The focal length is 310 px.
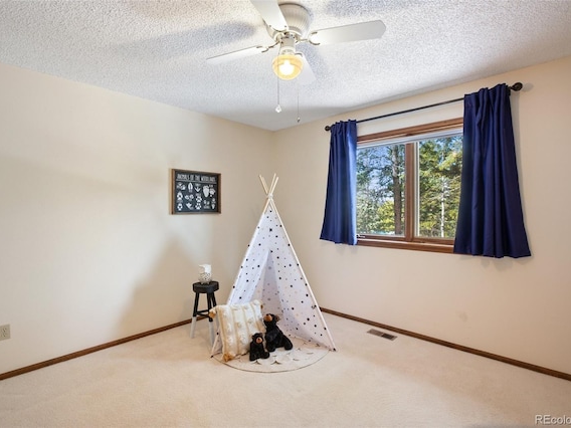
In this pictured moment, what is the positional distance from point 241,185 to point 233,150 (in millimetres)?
466

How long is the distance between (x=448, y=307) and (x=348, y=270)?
1.10 meters

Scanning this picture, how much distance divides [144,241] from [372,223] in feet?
8.19

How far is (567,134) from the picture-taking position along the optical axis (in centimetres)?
239

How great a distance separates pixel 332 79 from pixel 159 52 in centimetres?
142

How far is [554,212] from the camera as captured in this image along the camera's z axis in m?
2.43

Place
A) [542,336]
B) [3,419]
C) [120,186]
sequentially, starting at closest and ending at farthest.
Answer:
[3,419] < [542,336] < [120,186]

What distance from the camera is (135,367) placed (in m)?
2.52

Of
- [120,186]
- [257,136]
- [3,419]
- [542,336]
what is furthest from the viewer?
[257,136]

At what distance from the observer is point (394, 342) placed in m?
3.04

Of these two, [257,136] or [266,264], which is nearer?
[266,264]

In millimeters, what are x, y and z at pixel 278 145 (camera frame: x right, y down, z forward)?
(-97, -988, 4487)

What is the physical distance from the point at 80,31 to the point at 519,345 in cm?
394

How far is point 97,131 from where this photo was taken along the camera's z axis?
2839 mm

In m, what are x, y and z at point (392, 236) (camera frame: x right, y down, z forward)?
(1.16, 0.25, 3.43)

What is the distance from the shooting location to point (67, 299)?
267 centimetres

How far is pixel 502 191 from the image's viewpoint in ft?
8.45

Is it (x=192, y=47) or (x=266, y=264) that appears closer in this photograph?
(x=192, y=47)

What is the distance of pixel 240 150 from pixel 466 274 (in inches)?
114

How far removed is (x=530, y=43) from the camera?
217 cm

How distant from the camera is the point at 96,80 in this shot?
8.85 feet

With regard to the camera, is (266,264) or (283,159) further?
(283,159)

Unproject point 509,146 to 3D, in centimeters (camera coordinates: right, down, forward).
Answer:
(179, -54, 254)
